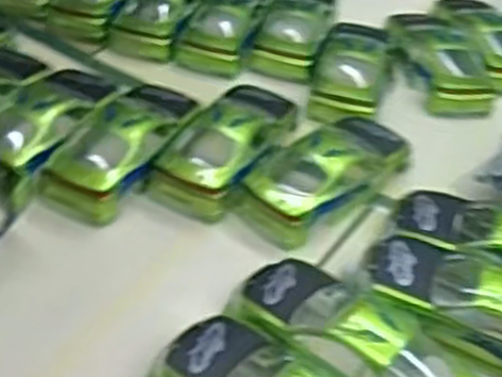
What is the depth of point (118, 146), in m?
0.503
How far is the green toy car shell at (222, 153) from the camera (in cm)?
52.6
